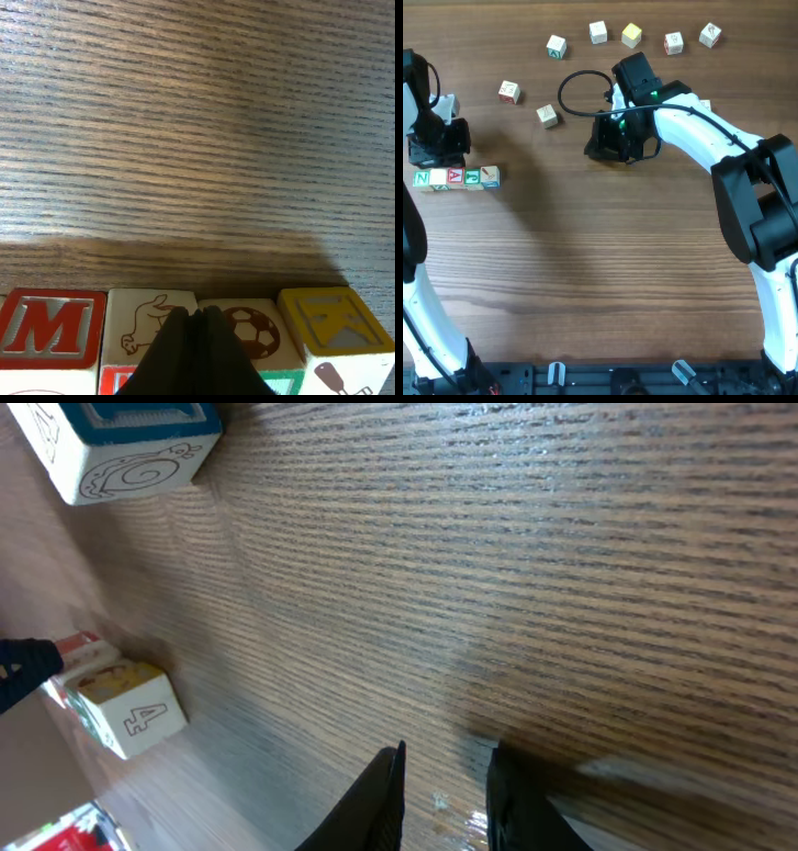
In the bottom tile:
[INFO] L/R of the pale cube at (131, 710) w.r.t. gripper: Left
[INFO] Euclidean distance to the blue-faced cube at (113, 411) from fingertips: 100 mm
[INFO] forward TCP travel left to the pale cube at (131, 710): 91 mm
